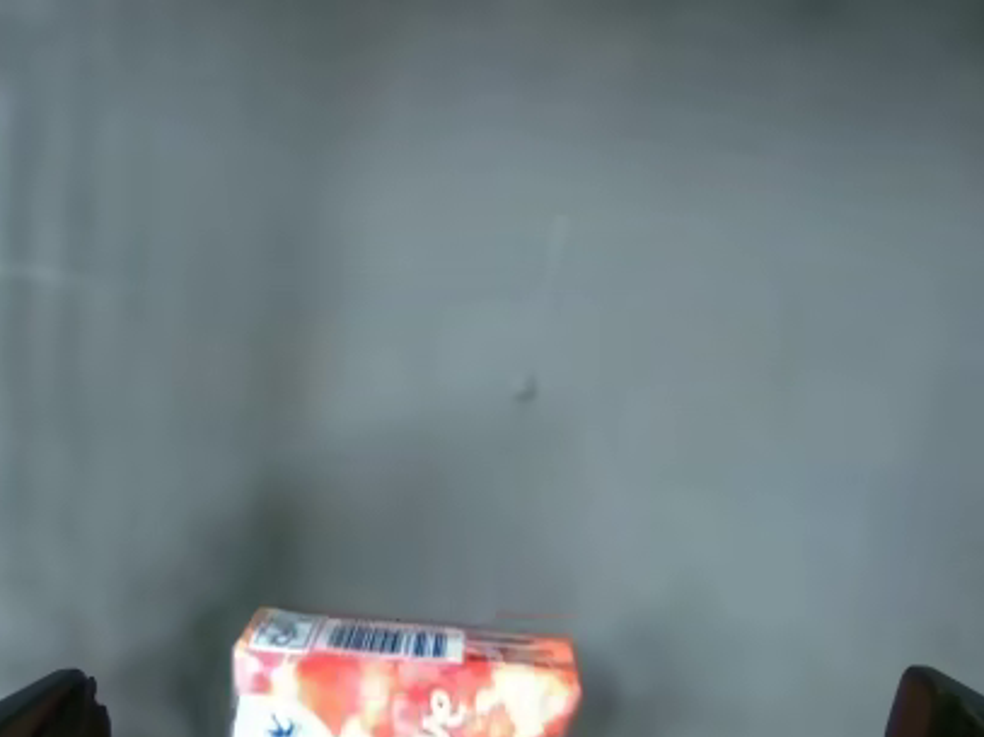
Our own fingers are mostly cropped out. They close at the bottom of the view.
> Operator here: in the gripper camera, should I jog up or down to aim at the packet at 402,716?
down
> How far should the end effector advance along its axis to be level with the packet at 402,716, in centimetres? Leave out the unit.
4.8
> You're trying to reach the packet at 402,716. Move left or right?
left
